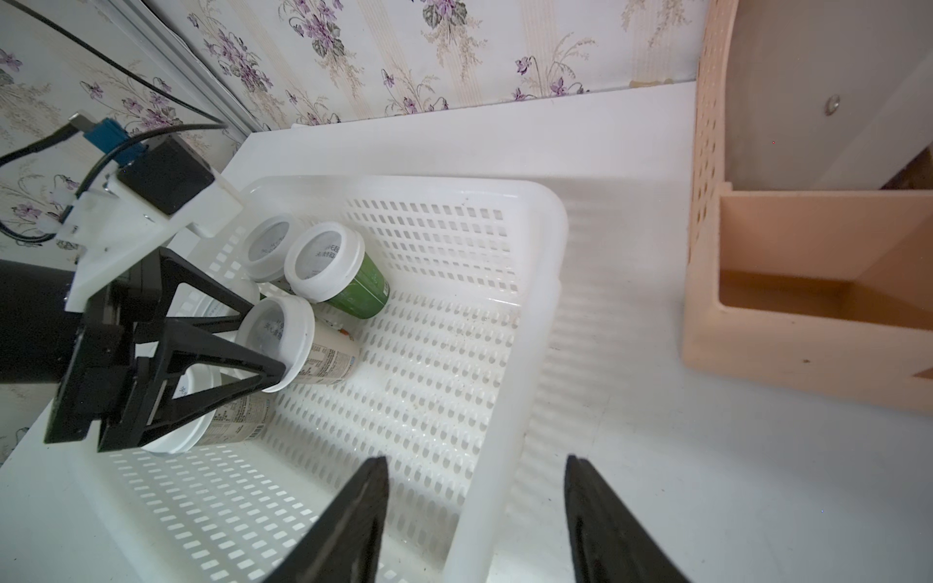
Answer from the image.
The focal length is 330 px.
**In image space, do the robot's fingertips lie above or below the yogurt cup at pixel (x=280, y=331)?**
In the 2D image, the robot's fingertips are below the yogurt cup at pixel (x=280, y=331).

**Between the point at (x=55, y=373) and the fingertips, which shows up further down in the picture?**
In the picture, the fingertips appear further down.

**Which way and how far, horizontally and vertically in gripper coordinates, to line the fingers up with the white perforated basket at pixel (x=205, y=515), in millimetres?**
It's 174 millimetres to the left and 132 millimetres down.

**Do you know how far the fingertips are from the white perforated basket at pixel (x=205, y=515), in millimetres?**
Roughly 228 millimetres.

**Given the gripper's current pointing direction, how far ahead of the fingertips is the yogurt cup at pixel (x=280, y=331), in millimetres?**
The yogurt cup at pixel (x=280, y=331): 159 millimetres.

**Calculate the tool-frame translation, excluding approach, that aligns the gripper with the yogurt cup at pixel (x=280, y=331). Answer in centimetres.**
To center the yogurt cup at pixel (x=280, y=331) on the tool axis, the gripper moves 15.4 centimetres to the left and 5.8 centimetres down.

